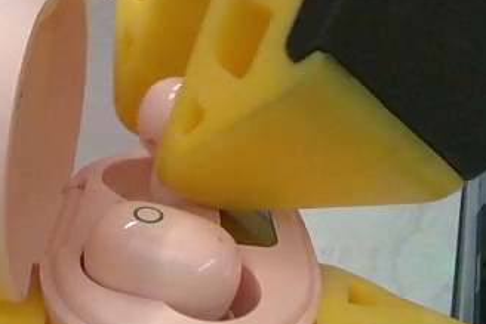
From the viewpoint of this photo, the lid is 5.8 centimetres away.
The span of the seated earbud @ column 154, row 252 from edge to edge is 1.2 centimetres.
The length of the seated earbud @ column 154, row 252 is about 2.0 centimetres.
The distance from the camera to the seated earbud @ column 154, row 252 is 7.2 centimetres.
